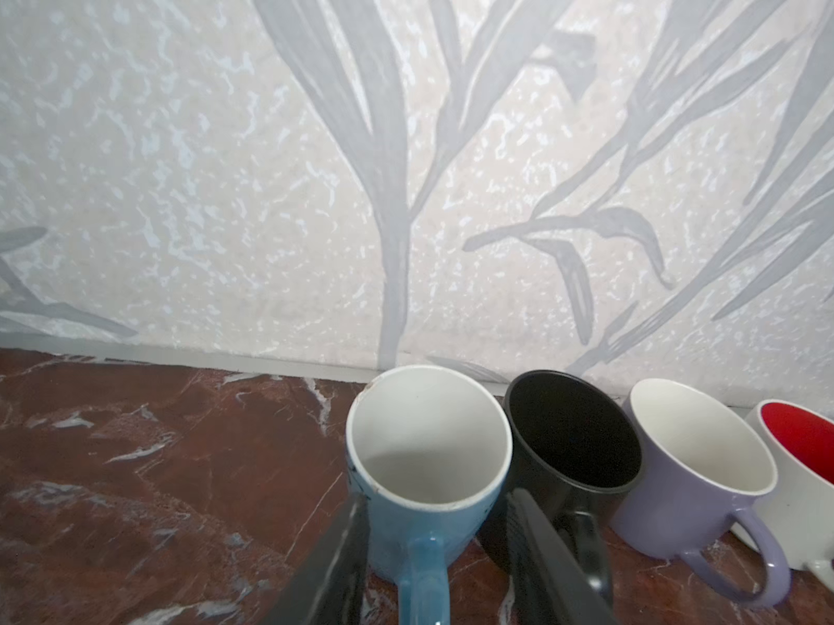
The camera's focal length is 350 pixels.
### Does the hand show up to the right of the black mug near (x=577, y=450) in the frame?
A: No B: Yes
A

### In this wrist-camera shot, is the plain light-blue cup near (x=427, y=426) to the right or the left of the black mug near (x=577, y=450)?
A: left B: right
A

